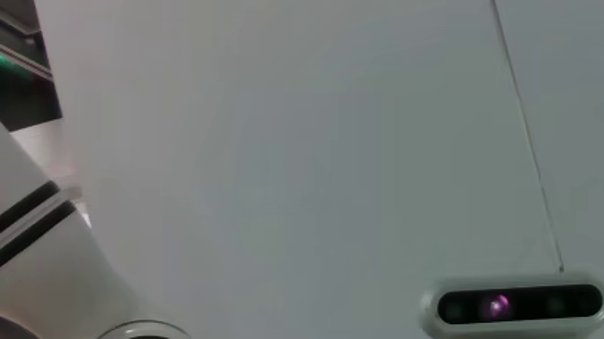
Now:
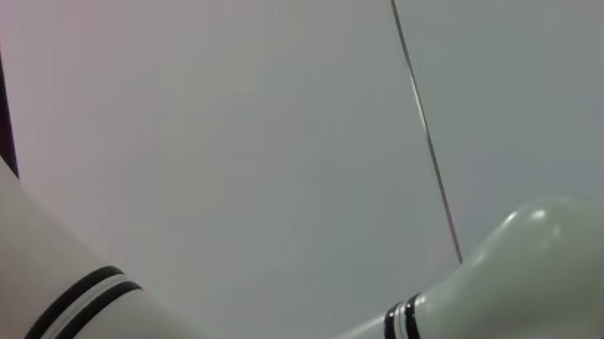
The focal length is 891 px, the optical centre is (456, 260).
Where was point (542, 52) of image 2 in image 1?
out of view
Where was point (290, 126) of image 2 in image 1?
out of view
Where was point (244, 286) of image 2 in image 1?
[269, 120]
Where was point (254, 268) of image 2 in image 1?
[279, 100]
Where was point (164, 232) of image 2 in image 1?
[181, 61]
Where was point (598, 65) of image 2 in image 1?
out of view
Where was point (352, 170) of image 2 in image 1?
out of view
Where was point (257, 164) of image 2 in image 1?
out of view
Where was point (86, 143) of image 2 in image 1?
out of view
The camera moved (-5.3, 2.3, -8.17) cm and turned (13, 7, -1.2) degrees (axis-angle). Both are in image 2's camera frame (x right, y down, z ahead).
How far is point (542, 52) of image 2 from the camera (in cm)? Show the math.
In image 1: out of view, so can't triangulate
Depth ≈ 86.4 cm
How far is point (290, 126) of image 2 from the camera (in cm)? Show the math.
In image 1: out of view, so can't triangulate
Depth ≈ 84.5 cm
